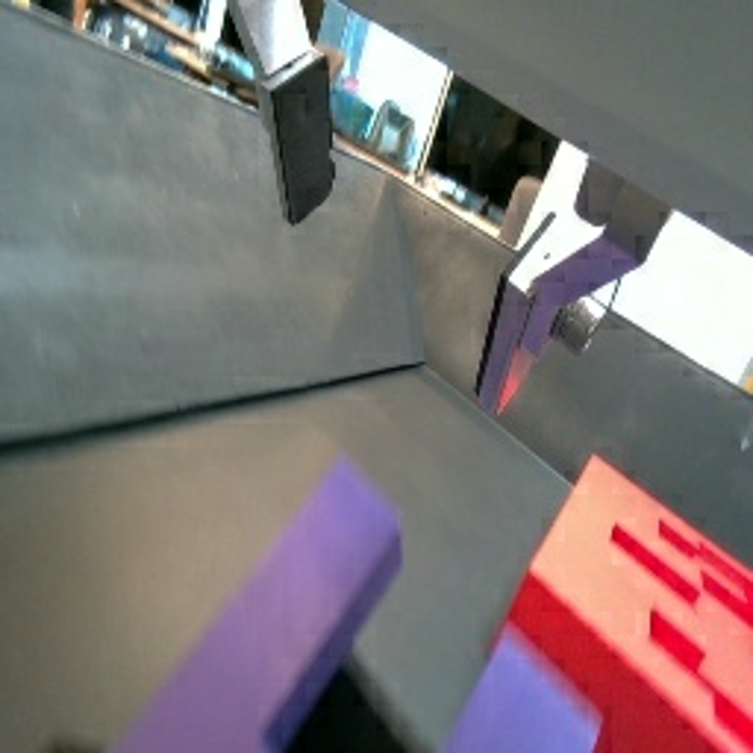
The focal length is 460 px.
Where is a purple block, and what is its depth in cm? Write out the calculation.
Pixel: (248, 683)
Edge pixels: (229, 605), (327, 681)
Span in the image = √((327 - 229)² + (681 - 605)²) = 124 px
Actual span ≈ 3.9 cm
Depth = focal length · actual span / span in the image = 460 · 3.9 / 124 = 14.5 cm
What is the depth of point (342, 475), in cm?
16.4
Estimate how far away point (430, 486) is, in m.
0.386
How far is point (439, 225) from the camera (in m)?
0.604
